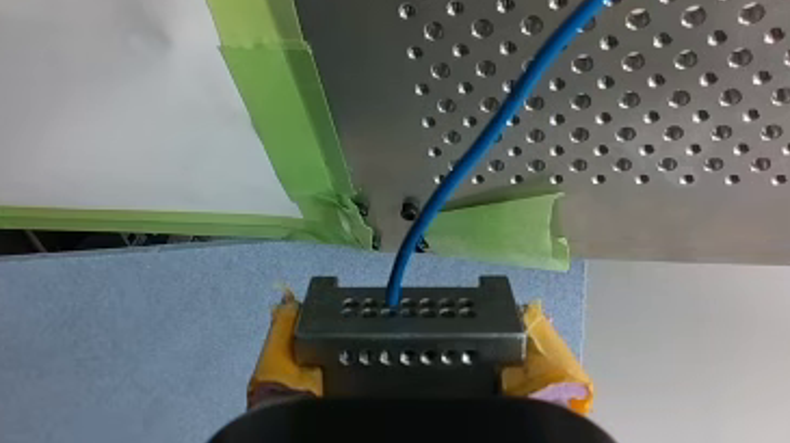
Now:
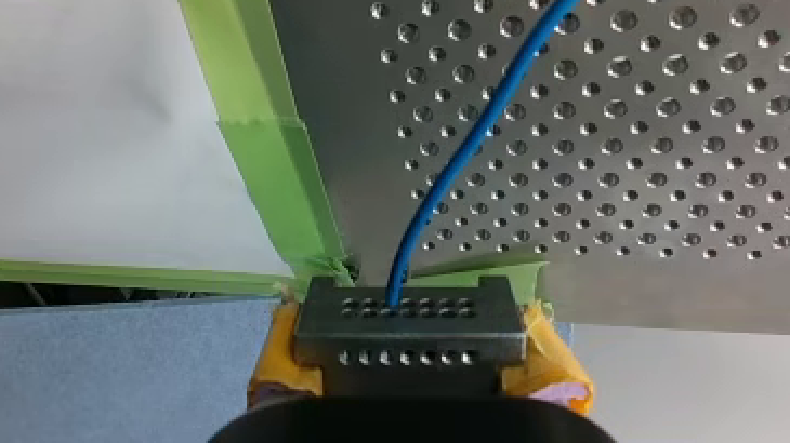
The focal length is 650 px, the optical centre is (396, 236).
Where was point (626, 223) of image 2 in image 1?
[646, 148]
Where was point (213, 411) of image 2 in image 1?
[223, 357]
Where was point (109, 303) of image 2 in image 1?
[114, 249]
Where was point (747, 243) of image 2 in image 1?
[772, 167]
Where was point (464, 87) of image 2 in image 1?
[478, 0]
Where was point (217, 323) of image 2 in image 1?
[225, 267]
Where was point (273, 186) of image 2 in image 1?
[279, 118]
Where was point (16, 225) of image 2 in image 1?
[16, 168]
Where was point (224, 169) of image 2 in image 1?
[227, 100]
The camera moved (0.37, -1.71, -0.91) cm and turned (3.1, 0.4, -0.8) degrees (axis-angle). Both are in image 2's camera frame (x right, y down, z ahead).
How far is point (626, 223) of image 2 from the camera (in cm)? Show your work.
In image 1: (646, 148)
Lens distortion: small
With the camera's turn undone = (646, 148) rotated by (-3.1, -0.4, 0.8) degrees = (640, 187)
Disparity in y = 187 − 223 = -36 px
Pixels from centre = 187 − 236 = -49 px
Depth = (focal length × move down − pixels from centre × move ahead) / disparity = (650 × (-1.71) − (-49) × (-0.91)) / (-36) = (-1111.5 − 44.59) / (-36) = -1156.09 / (-36) = 32.1 cm
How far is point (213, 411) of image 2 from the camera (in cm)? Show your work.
In image 1: (223, 357)
Lens distortion: small
With the camera's turn undone = (223, 357) rotated by (-3.1, -0.4, 0.8) degrees = (214, 392)
Disparity in y = 392 − 411 = -19 px
Pixels from centre = 392 − 236 = 156 px
Depth = (focal length × move down − pixels from centre × move ahead) / disparity = (650 × (-1.71) − 156 × (-0.91)) / (-19) = (-1111.5 − (-141.96)) / (-19) = -969.54 / (-19) = 51.0 cm
